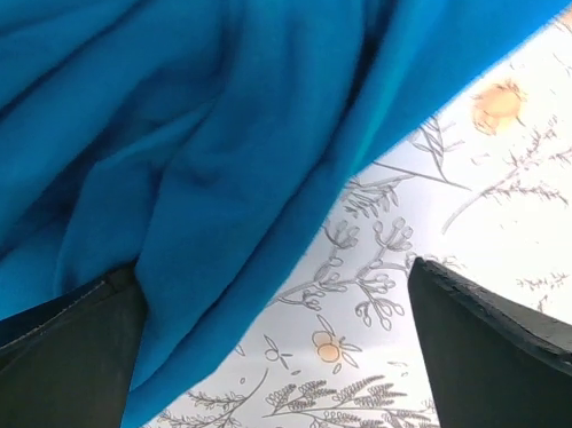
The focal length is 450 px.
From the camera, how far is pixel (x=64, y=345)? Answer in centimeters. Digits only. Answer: 9.1
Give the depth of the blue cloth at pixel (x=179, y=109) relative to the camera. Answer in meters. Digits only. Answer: 0.162
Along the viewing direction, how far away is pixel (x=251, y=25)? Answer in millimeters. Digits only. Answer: 146
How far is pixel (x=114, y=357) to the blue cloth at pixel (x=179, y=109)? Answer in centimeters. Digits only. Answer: 8.8
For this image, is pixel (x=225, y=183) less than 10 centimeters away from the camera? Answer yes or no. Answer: no
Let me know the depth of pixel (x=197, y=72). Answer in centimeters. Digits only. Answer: 15.9
